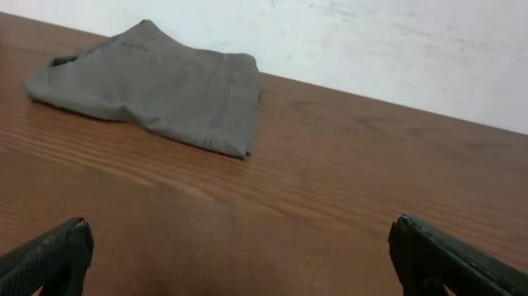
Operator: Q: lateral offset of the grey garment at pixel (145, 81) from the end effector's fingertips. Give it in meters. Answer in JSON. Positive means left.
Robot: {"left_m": 0.125}
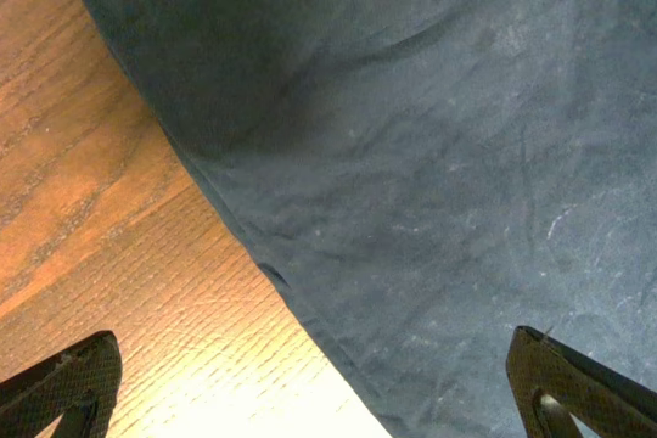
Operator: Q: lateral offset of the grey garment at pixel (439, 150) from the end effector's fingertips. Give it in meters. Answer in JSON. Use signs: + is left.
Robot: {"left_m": -0.068}
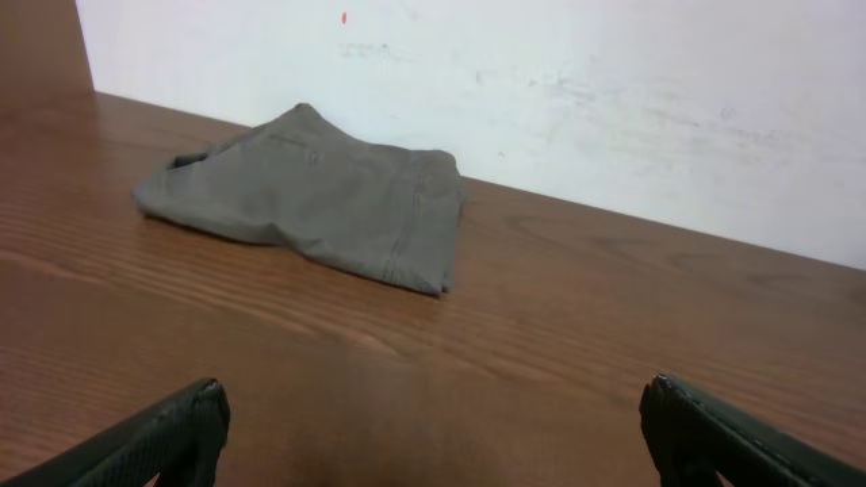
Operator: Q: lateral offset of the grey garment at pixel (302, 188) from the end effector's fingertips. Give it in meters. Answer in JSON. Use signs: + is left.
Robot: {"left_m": 0.125}
